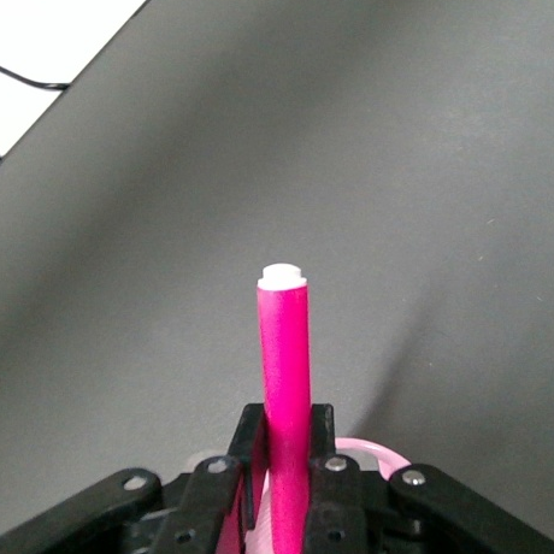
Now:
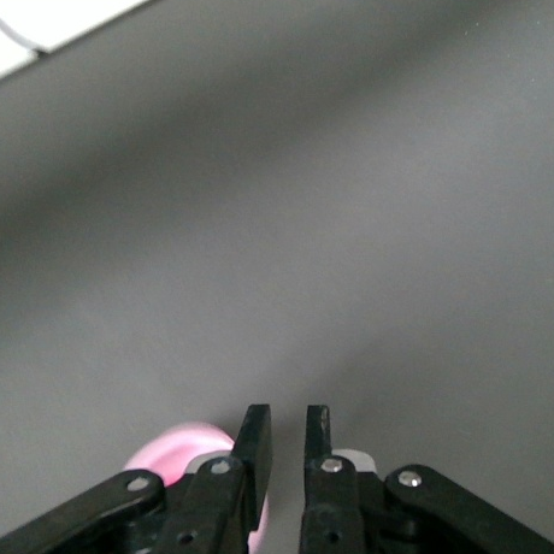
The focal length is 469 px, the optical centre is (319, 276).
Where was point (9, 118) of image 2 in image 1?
[45, 164]
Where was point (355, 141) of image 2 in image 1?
[424, 41]
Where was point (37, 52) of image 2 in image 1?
[60, 89]
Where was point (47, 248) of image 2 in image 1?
[110, 283]
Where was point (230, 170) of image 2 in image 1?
[285, 129]
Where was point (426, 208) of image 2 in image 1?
[550, 81]
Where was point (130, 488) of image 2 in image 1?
on the gripper
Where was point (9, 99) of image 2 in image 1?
[41, 146]
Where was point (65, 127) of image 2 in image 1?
[99, 151]
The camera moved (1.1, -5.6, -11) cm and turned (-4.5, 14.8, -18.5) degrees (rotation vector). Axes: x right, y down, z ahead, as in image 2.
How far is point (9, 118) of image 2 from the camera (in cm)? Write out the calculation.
Match in image 1: (45, 164)
Lens distortion: small
Without the rotation = (45, 164) rotated by (4.5, -14.8, 18.5) degrees = (-88, -28)
Shift in y = -28 - 118 = -146 px
Pixels from centre = -28 - 276 = -304 px
Depth = (focal length × move down - pixels from centre × move ahead) / shift = (469 × (-5.6) - (-304) × (-11)) / (-146) = (-2626.4 - 3344) / (-146) = -5970.4 / (-146) = 40.9 cm
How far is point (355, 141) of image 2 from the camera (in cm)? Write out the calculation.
Match in image 1: (424, 41)
Lens distortion: small
Without the rotation = (424, 41) rotated by (4.5, -14.8, 18.5) degrees = (379, 32)
Shift in y = 32 - 141 = -109 px
Pixels from centre = 32 - 276 = -244 px
Depth = (focal length × move down - pixels from centre × move ahead) / shift = (469 × (-5.6) - (-244) × (-11)) / (-109) = (-2626.4 - 2684) / (-109) = -5310.4 / (-109) = 48.7 cm
